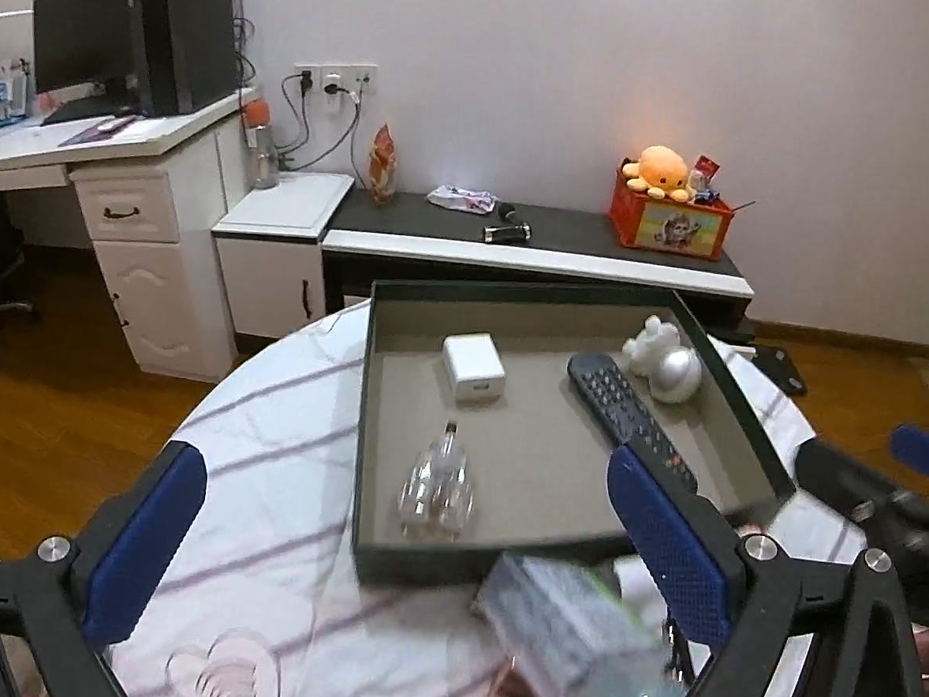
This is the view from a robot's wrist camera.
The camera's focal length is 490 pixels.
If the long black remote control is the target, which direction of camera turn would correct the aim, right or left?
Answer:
right
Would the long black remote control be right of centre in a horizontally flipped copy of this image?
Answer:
no
